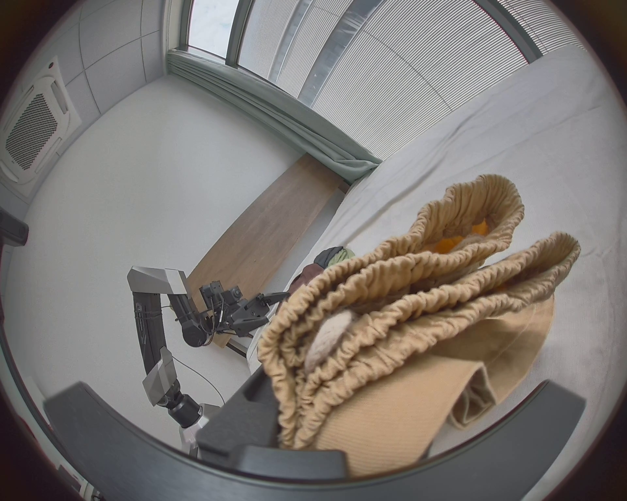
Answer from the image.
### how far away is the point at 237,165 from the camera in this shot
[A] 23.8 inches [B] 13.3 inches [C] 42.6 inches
C

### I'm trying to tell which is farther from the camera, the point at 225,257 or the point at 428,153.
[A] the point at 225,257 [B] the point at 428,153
A

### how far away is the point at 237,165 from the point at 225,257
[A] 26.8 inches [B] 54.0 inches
A

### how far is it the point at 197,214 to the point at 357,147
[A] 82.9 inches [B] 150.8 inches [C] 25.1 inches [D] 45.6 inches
D

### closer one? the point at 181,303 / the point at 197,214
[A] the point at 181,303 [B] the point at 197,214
A

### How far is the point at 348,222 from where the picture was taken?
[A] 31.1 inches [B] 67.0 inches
A

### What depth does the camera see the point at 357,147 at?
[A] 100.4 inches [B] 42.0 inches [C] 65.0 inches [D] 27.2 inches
B

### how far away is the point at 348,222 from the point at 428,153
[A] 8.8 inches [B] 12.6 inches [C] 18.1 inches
C

